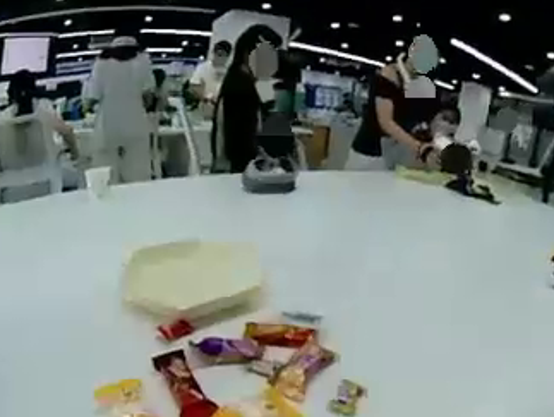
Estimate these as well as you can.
(1) For this image, is the camera closer to point x=136, y=2 or not, when compared with point x=313, y=383? Answer yes or no.
Solution: no
(2) Is point x=431, y=306 or is point x=482, y=345 the farther one from the camera?
Solution: From the camera's viewpoint, the farther of point x=431, y=306 and point x=482, y=345 is point x=431, y=306.
(3) Find the distance between point x=136, y=2 and point x=462, y=43.
Solution: Taking depth into account, point x=136, y=2 and point x=462, y=43 are 4.93 m apart.
(4) Taking 2 m as the threshold, is point x=462, y=43 beyond it from the camera? Answer yes or no.
Solution: yes
